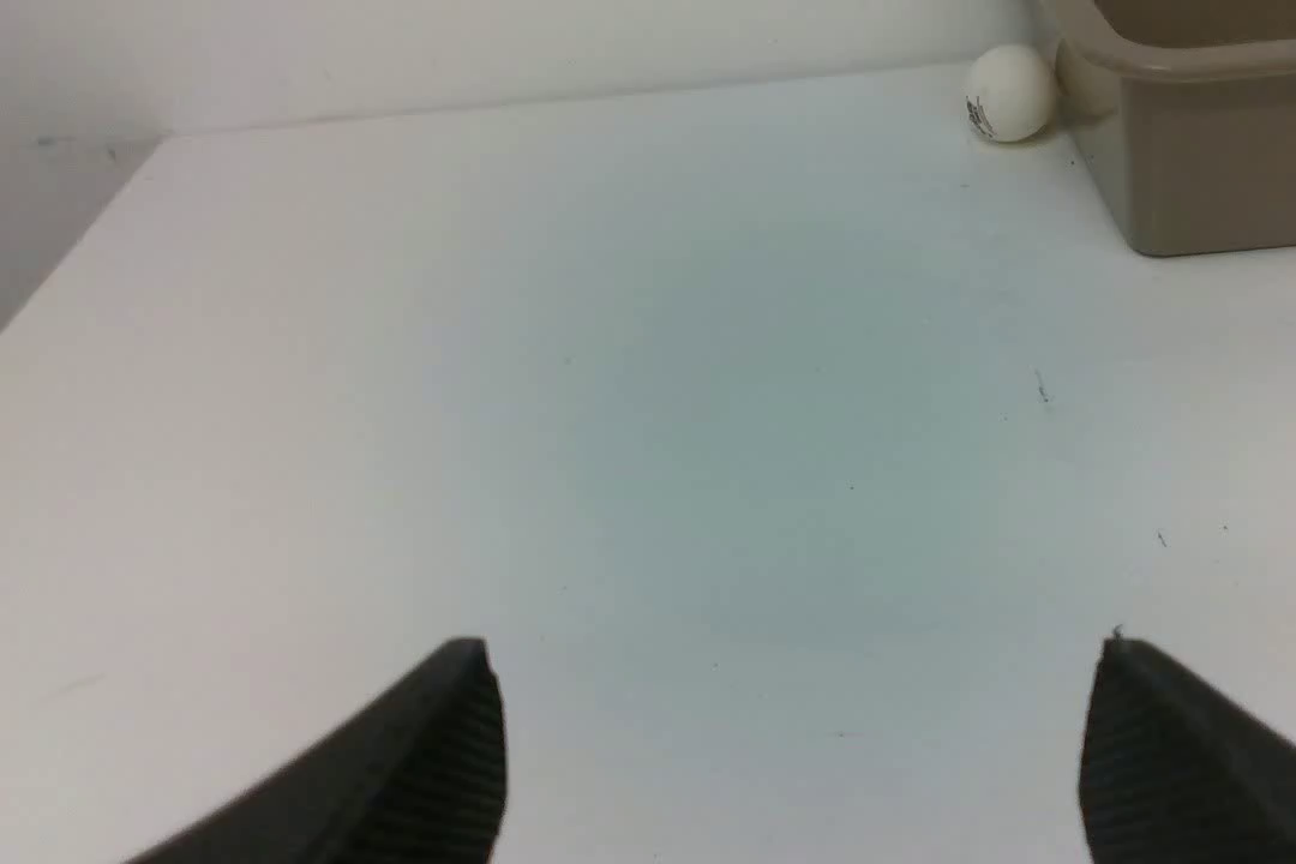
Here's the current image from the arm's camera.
(1) what is distance of the white table tennis ball @ (1011, 82) to the camera
Solution: 467 mm
(2) How much is the width of the white table tennis ball @ (1011, 82)?
Solution: 37 mm
